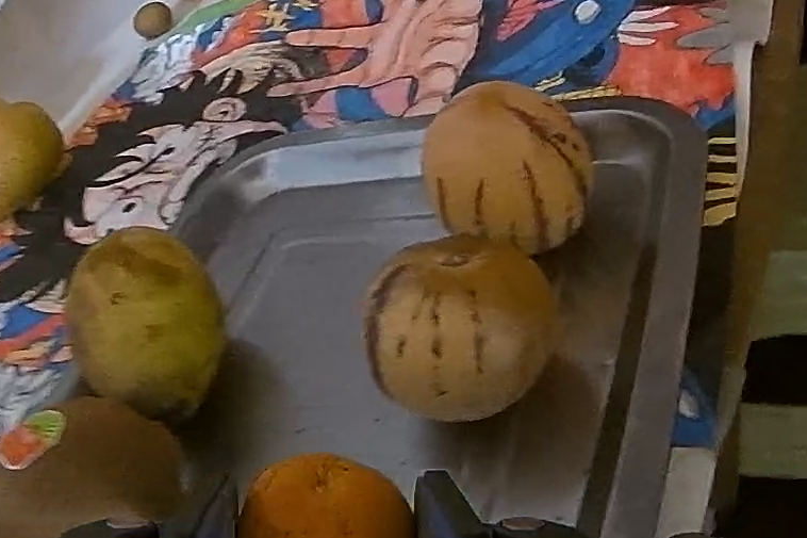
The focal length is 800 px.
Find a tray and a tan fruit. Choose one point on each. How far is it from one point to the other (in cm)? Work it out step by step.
Tray: at (295, 226), depth ≈ 30.3 cm
Tan fruit: at (508, 163), depth ≈ 21.0 cm
Difference across the image ≈ 6.1 cm
Depth difference = 30.3 − 21.0 = 9.3 cm
Total distance = √(difference across the image² + depth difference²) = √(6.1² + 9.3²) = 11.1 cm
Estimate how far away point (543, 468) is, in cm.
18.5
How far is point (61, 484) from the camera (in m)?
0.19
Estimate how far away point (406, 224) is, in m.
0.28
